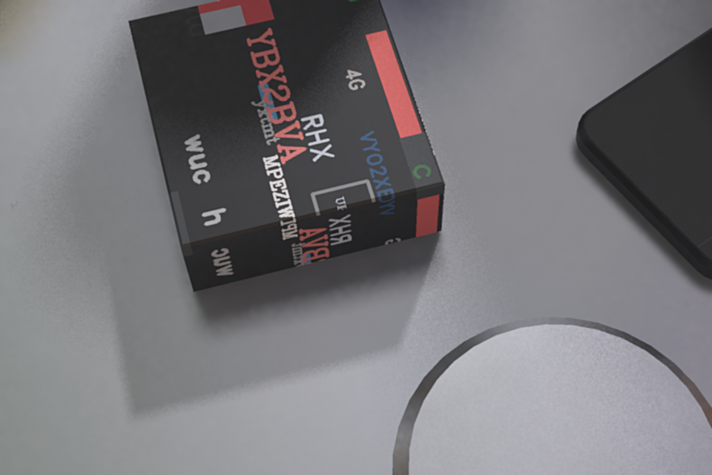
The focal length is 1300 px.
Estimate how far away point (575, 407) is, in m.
0.329
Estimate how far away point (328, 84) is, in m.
0.385
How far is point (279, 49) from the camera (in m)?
0.392
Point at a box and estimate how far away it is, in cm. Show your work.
Position in the image: (285, 133)
Edge pixels: (159, 156), (413, 97)
Apparent span = √((413 - 159)² + (156 - 97)²) = 261 px
True span ≈ 7.6 cm
Depth = focal length · true span / apparent span = 1300 · 7.6 / 261 = 37.9 cm
